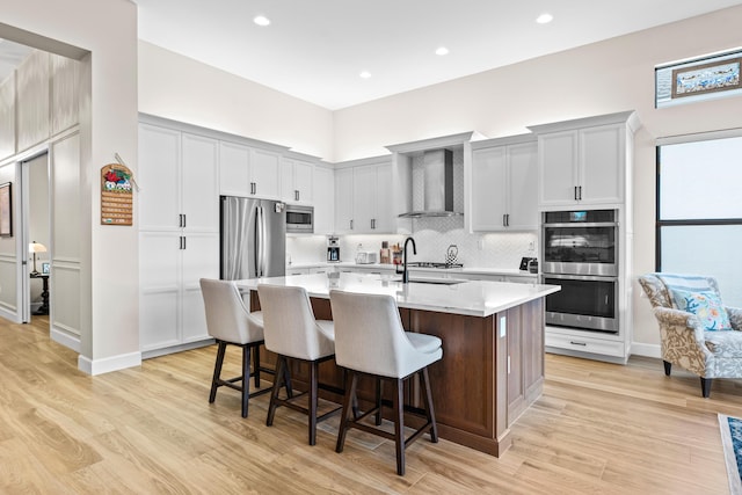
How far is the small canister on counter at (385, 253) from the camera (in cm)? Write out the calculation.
Edge pixels: (384, 240), (385, 264)
Actual size ≈ 37.3 cm
Size in the image = sqrt((385 - 384)^2 + (264 - 240)^2) = 24 px
Focal length ≈ 430 px
Depth = focal length * actual size / size in the image = 430 * 37.3 / 24 = 668.3 cm
